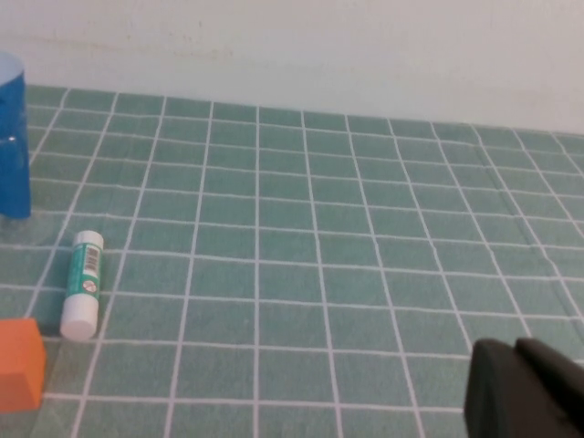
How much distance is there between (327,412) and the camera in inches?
12.37

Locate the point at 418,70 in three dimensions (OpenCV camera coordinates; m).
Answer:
(0.132, -0.155, 0.549)

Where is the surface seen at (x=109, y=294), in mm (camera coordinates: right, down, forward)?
(-112, 43, 353)

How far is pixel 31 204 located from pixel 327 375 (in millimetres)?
229

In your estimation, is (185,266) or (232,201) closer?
(185,266)

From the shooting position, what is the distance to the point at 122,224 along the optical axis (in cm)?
40.3

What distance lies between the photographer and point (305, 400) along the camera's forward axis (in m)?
0.32

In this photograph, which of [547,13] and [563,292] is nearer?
[563,292]

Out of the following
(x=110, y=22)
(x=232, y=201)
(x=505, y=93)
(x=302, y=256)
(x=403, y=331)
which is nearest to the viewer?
(x=403, y=331)

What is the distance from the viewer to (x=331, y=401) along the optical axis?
12.61 inches

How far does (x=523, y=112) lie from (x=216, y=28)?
1.088 ft

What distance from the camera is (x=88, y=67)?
528mm

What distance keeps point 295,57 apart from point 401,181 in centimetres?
15.8

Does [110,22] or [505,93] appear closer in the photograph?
[110,22]

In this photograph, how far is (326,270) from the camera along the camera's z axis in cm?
39.9

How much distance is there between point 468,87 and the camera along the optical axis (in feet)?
1.85

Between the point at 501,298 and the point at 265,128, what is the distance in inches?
10.41

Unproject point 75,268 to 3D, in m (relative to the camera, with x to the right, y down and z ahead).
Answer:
(-0.129, 0.026, 0.342)

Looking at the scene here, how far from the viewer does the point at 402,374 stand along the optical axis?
0.34 metres

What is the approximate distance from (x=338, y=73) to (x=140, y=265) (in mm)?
289

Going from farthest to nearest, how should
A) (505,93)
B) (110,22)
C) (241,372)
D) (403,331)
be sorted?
(505,93) → (110,22) → (403,331) → (241,372)

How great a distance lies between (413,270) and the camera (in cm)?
41.4

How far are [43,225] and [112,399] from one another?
0.493 feet
